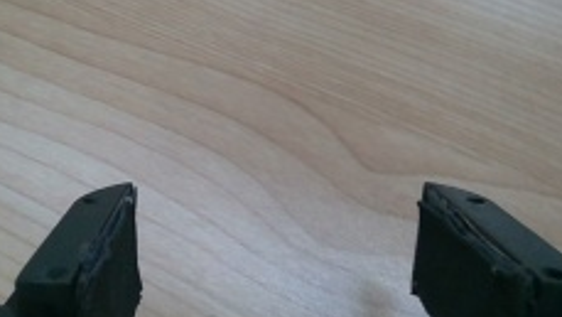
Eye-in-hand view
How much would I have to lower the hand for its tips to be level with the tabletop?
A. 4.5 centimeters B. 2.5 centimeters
B
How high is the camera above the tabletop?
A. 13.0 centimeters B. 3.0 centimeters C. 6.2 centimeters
A
